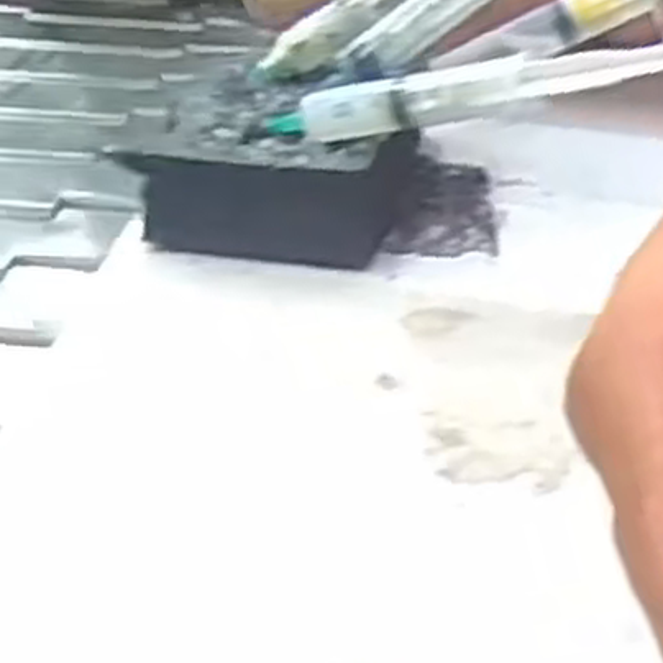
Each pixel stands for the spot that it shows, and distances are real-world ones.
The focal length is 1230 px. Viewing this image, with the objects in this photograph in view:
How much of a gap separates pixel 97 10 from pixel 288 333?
579 millimetres

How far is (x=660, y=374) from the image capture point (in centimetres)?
14.3

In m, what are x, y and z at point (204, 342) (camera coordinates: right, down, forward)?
(-0.038, 0.003, 0.376)

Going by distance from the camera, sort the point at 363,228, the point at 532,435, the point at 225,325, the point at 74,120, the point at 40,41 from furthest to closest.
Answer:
the point at 40,41 > the point at 74,120 > the point at 363,228 > the point at 225,325 > the point at 532,435

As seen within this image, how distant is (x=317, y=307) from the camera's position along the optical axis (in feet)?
1.257

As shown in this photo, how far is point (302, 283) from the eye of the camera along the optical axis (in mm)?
390

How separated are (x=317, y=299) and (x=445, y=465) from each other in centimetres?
9.8

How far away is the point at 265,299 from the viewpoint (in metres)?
0.386

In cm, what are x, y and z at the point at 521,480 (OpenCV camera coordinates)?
(4.6, 3.6, 29.9)

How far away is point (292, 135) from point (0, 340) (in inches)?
5.47

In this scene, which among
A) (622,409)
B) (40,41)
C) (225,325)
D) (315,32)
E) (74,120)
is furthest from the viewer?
(40,41)

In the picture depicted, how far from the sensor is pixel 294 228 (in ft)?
1.325

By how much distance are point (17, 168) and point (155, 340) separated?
0.920ft

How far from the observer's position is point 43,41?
81.4 cm

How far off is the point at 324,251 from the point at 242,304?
4.3cm

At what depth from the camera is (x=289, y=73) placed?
0.474 meters

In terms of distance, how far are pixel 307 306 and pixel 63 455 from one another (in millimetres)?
87

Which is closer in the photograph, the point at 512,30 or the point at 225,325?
the point at 225,325

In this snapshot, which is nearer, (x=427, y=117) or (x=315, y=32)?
(x=427, y=117)

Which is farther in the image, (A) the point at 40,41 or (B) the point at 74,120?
(A) the point at 40,41

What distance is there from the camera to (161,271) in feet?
1.329

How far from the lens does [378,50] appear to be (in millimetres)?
440

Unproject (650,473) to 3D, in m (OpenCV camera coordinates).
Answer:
(0.036, 0.016, 0.139)
